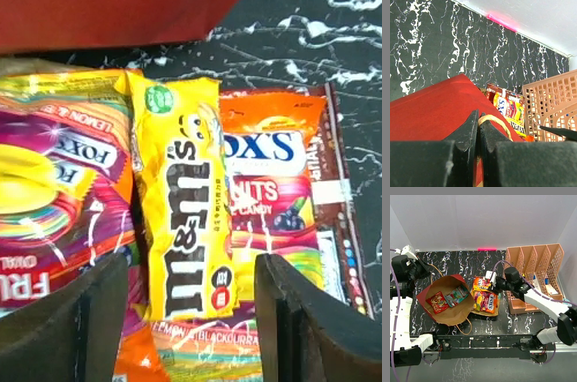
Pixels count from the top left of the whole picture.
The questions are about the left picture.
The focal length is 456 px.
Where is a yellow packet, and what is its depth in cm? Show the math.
Location: (184, 219)
Endpoints: (172, 82), (193, 318)
Size in pixels = sqrt((193 - 172)^2 + (318 - 82)^2) = 237 px
Real size ≈ 11.4 cm
Distance from the camera = focal length * real size / size in pixels = 456 * 11.4 / 237 = 21.9 cm
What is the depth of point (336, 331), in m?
0.081
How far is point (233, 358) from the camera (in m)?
0.249
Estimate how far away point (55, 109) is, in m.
0.204
